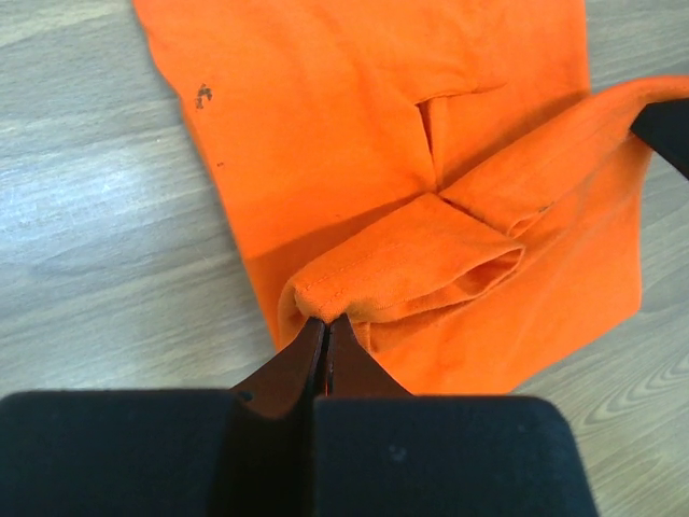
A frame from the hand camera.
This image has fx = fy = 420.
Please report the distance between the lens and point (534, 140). 7.5 inches
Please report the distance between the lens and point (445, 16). 7.7 inches
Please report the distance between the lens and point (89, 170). 6.5 inches
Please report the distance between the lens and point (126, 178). 6.7 inches
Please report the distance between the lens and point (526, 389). 10.7 inches
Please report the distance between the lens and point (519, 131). 8.8 inches
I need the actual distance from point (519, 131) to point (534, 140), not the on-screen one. 1.5 inches
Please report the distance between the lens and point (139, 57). 6.4 inches
